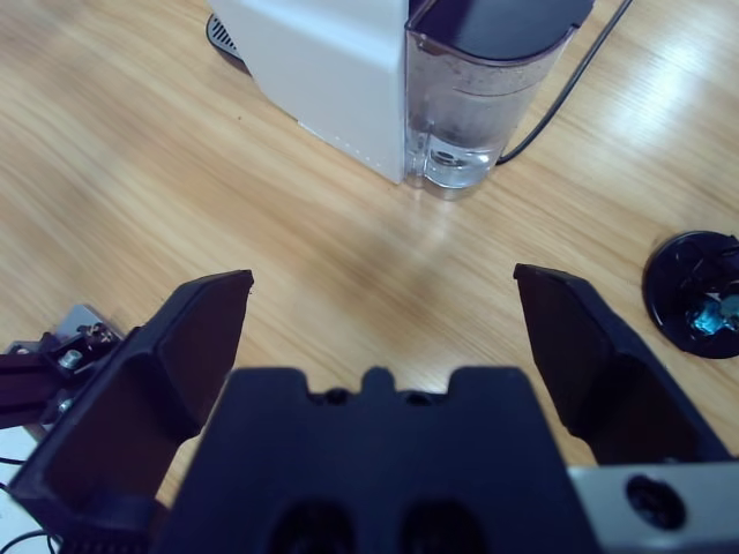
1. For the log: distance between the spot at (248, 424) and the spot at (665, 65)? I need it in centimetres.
~48.3 centimetres
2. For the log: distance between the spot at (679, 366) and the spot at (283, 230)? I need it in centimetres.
~37.5 centimetres
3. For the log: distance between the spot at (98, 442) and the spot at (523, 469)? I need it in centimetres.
~7.3 centimetres
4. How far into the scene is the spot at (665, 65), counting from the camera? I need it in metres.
Roughly 0.331 metres from the viewpoint.
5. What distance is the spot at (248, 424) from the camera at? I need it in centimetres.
Maybe 5.0 centimetres.
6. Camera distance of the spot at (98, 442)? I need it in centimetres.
6.2 centimetres.
